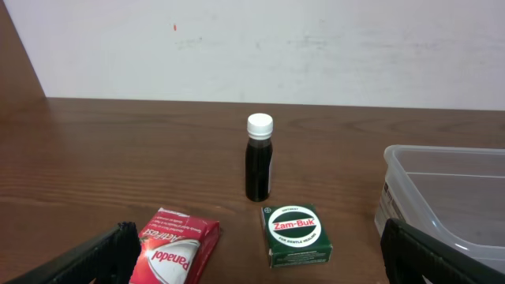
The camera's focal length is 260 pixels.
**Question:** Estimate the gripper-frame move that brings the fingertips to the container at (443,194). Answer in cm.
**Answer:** right 22 centimeters / down 11 centimeters / forward 17 centimeters

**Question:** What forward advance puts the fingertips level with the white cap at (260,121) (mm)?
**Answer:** 201 millimeters

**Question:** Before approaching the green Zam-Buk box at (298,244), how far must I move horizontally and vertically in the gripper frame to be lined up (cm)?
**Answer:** right 5 centimeters / down 13 centimeters

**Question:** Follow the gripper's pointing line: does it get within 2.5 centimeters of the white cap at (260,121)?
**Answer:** no

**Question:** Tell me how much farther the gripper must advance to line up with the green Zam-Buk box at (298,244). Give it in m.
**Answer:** 0.12 meters

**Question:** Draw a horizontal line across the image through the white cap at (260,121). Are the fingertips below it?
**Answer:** yes

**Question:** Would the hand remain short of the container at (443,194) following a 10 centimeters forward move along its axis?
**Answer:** yes

